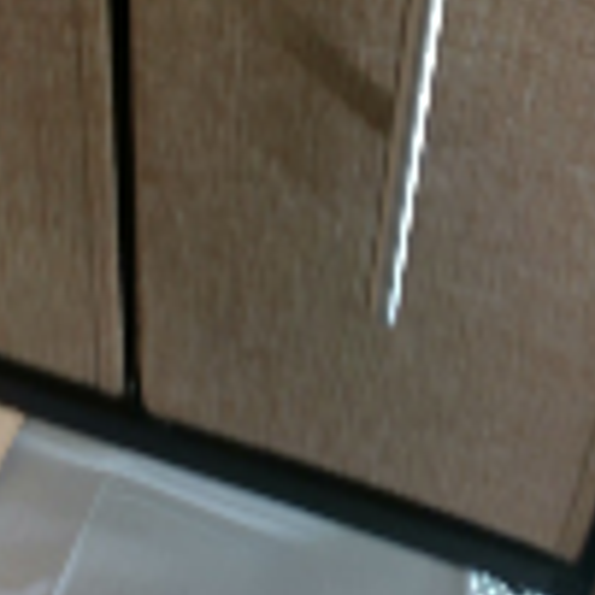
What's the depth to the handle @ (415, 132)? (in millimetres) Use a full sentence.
Measured from the camera, the handle @ (415, 132) is 208 millimetres away.

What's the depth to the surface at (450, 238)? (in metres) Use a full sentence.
From where the picture was taken, the surface at (450, 238) is about 0.251 metres away.

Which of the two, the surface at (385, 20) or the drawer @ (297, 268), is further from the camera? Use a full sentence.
Of the two, the surface at (385, 20) and the drawer @ (297, 268), the farther is the drawer @ (297, 268).

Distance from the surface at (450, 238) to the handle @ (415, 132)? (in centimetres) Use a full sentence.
Between the handle @ (415, 132) and the surface at (450, 238), the distance is 5.2 centimetres.

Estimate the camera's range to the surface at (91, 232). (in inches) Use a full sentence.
The depth of the surface at (91, 232) is 11.5 inches.

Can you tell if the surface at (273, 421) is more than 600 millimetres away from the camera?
no

